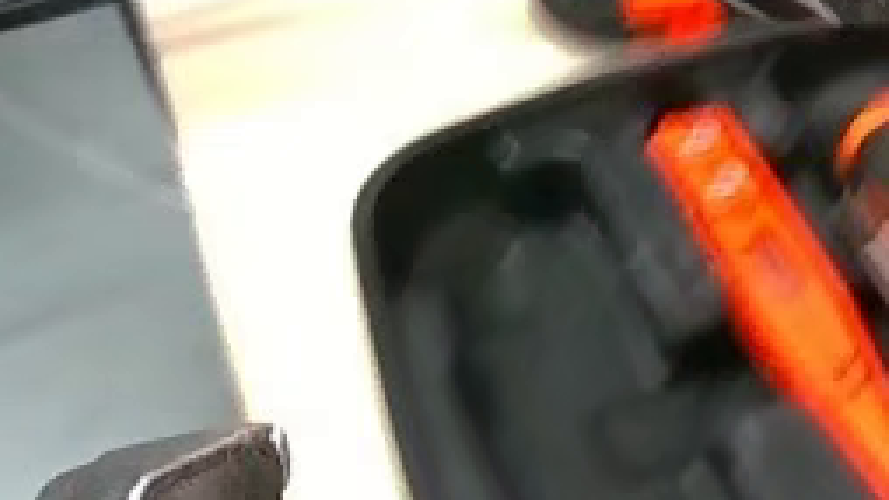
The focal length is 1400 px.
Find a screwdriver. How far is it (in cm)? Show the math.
Location: (796, 316)
Edges: (782, 392), (873, 340)
Span in pixels = √((873 − 782)² + (392 − 340)²) = 105 px
Actual span ≈ 2.0 cm
Distance from the camera = focal length × actual span / span in pixels = 1400 × 2.0 / 105 = 26.7 cm
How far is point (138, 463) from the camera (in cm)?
8.1
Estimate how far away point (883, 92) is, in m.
0.29
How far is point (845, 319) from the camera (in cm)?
25.5
